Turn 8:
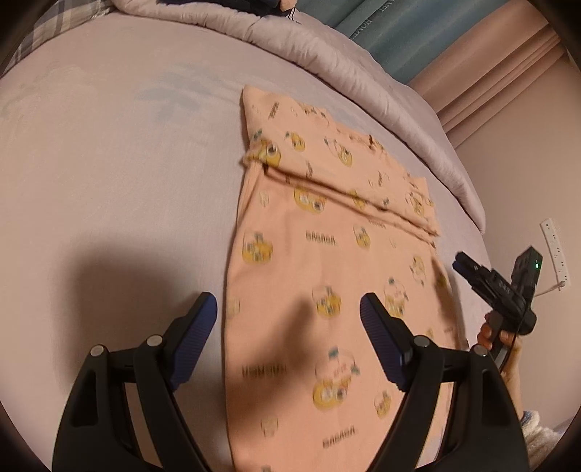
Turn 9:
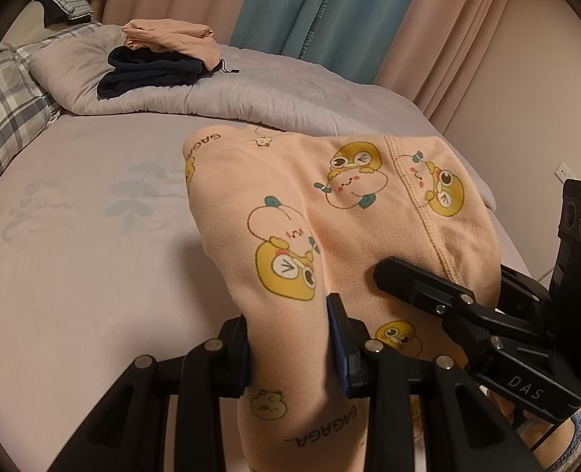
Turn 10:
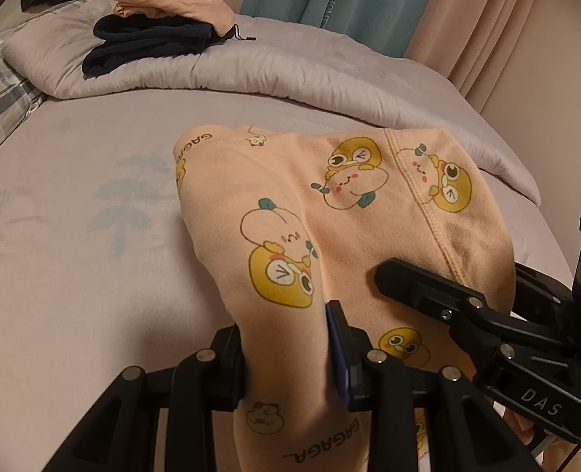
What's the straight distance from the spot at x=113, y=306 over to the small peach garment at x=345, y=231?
19 cm

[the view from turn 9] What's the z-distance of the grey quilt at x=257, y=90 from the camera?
49 cm

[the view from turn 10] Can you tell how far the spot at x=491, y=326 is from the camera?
9 cm

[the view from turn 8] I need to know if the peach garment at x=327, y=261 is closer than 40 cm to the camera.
Yes

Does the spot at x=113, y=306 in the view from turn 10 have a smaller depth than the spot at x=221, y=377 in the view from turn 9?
No

